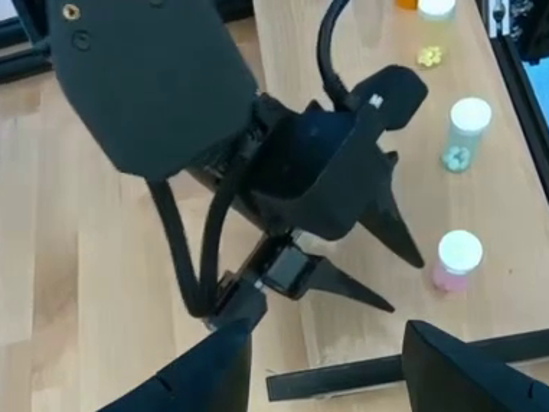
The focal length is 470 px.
Query: Suppose someone nudged the white cap at (460, 244) closer to the gripper. In the camera's view, would it shift left or right? Answer in JSON.
Result: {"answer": "left"}
Query: Cropping in from just one edge, from which edge, bottom or top, would the small white bottle at (470, 114) survive longer than the white cap at (460, 244)? Answer in JSON.
Result: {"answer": "bottom"}
Query: Which way should the gripper move sideways to back away from the small white bottle at (470, 114), right or left, from the camera's view? Answer in JSON.
Result: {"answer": "left"}
